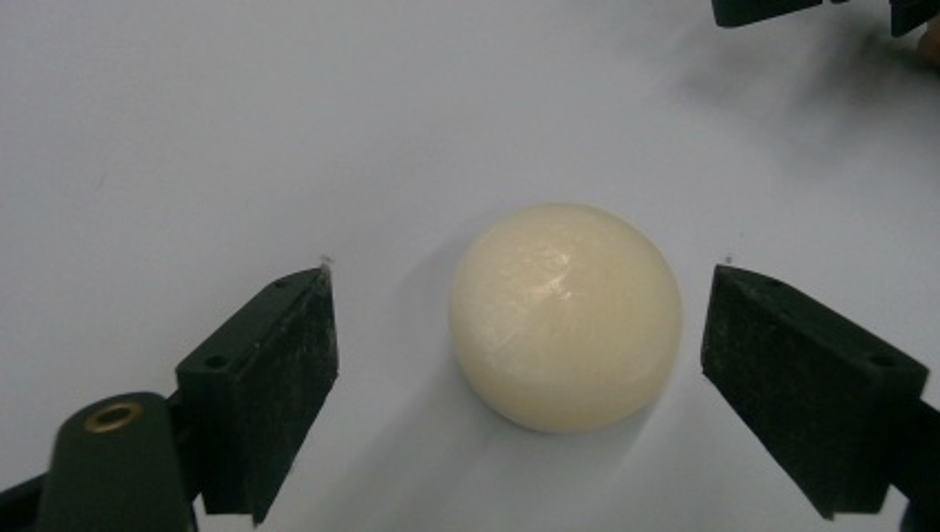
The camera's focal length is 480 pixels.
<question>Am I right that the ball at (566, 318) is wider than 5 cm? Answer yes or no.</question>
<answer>Yes.</answer>
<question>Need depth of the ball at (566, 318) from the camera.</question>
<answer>The camera is 0.132 m from the ball at (566, 318).</answer>
